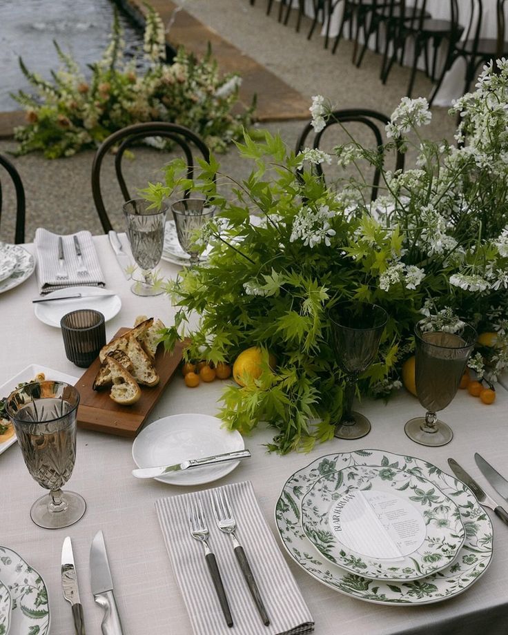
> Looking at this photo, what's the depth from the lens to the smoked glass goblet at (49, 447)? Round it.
approximately 49in
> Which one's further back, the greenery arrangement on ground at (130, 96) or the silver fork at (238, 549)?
the greenery arrangement on ground
